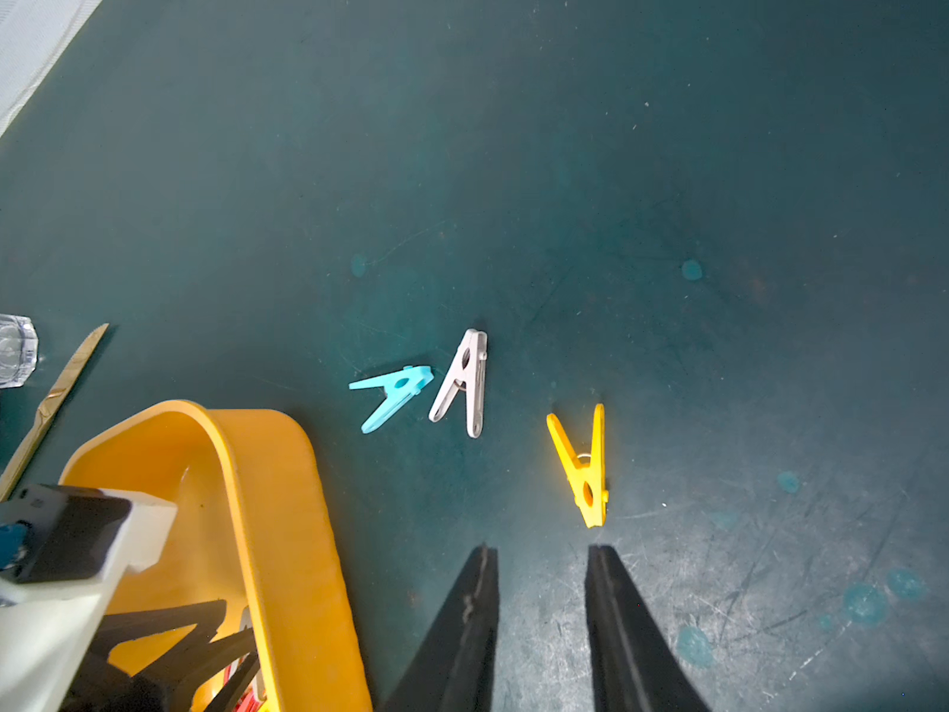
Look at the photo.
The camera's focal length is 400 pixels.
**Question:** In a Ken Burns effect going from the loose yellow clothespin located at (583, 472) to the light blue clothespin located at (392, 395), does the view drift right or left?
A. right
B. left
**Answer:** B

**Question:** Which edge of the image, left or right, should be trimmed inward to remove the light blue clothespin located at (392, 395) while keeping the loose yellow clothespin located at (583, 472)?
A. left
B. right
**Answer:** A

